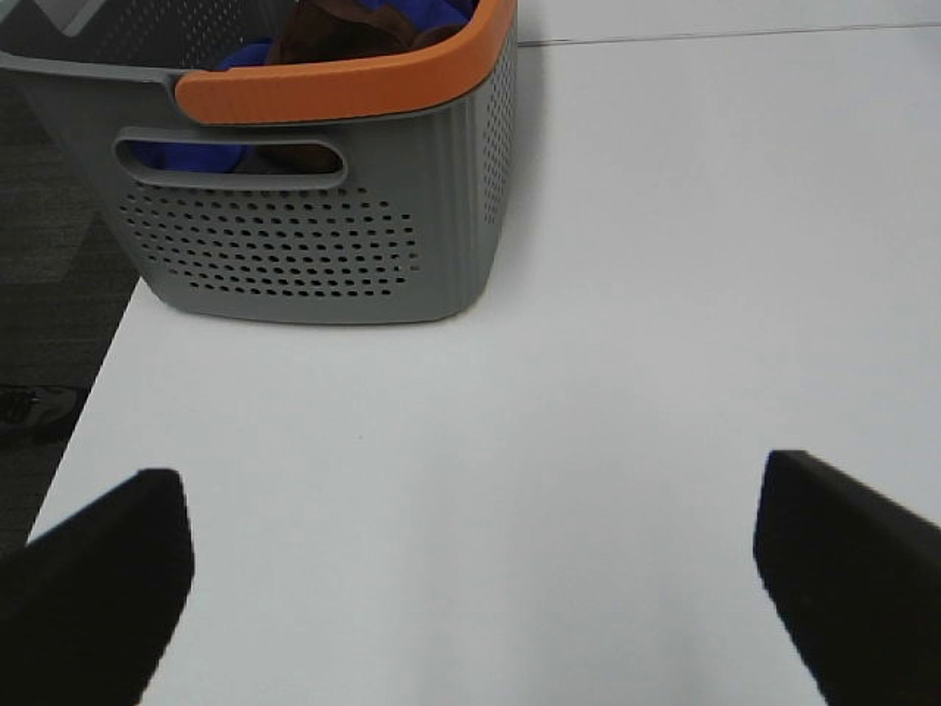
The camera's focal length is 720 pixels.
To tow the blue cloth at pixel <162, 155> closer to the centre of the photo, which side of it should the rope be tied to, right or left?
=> right
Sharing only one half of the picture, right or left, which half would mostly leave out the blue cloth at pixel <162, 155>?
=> right
